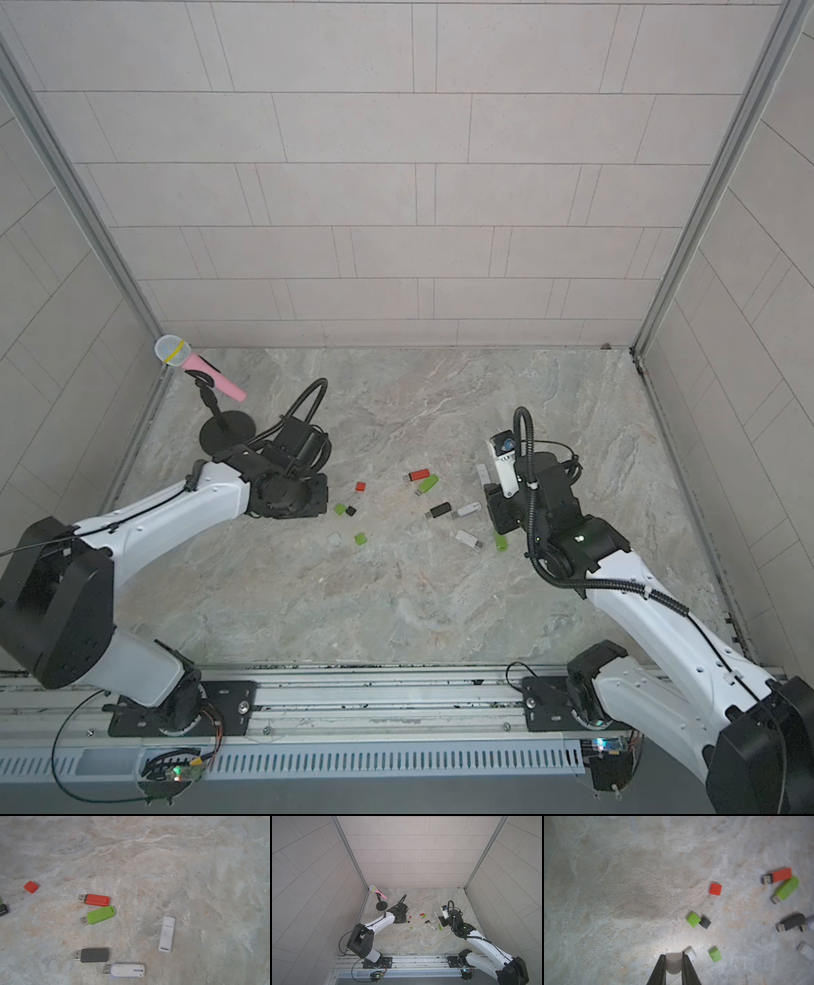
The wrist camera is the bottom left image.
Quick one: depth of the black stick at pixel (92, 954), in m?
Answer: ~0.250 metres
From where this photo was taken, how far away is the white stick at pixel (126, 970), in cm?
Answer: ~23.3 centimetres
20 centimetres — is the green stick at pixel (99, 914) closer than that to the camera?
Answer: nope
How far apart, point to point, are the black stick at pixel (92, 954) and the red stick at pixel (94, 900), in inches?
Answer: ~3.5 inches
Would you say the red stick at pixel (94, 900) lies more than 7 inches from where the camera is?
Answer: yep
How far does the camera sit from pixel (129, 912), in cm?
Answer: ~28.9 centimetres
